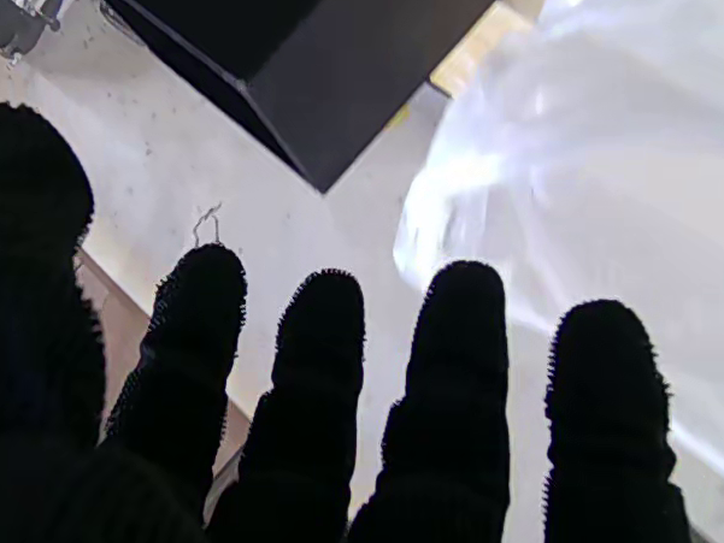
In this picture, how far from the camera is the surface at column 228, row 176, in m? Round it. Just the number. 0.61
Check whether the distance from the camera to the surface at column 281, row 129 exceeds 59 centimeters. no
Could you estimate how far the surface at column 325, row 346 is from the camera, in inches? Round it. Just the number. 6
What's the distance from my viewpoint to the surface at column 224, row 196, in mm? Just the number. 602
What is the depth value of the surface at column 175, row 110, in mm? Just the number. 642
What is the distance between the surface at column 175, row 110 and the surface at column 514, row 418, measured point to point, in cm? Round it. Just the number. 42
